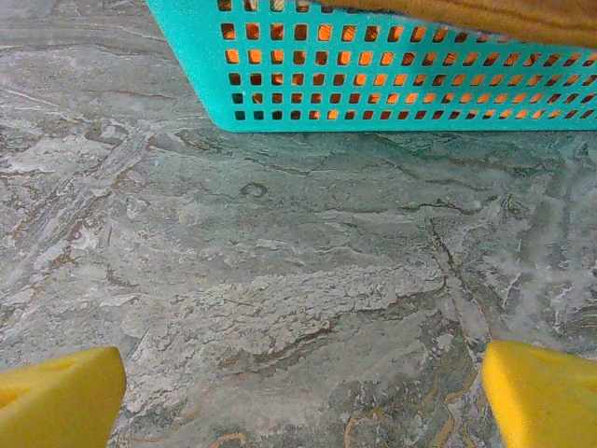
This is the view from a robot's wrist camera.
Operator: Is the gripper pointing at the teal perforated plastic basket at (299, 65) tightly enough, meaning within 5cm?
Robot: no
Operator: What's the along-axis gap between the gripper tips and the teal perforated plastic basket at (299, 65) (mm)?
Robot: 122mm in the pointing direction.
